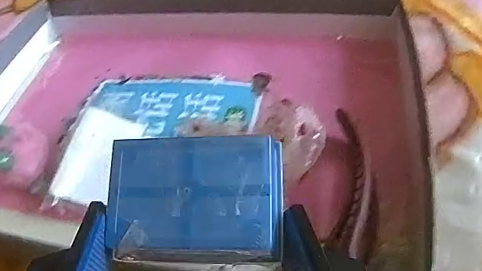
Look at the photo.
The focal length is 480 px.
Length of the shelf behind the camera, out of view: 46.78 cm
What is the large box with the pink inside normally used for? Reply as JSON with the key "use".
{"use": "holding or storing things"}
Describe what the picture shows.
A clear blue case is at the front, between dark gripper fingers, with a pink-lined box behind it holding a blue printed item with white characters, a white piece and a few other small things.
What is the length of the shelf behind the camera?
46.78 cm
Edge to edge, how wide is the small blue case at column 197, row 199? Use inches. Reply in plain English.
Best guess: 1.6 inches.
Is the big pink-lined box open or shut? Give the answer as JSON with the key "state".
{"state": "open"}
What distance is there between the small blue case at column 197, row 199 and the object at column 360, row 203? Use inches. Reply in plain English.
Roughly 4.9 inches.
